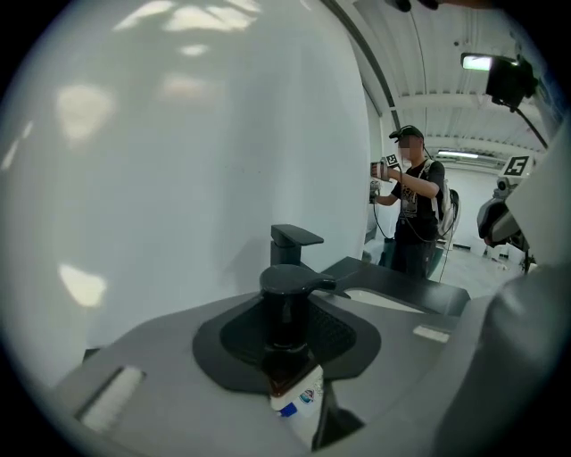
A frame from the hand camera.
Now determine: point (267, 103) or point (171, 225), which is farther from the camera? point (267, 103)
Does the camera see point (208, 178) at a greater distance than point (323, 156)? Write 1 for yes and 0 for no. 0
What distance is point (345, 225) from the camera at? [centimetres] 51.5
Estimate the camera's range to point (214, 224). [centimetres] 19.6
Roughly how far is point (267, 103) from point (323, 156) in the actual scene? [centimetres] 20.8
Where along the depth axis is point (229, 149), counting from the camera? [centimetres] 19.0
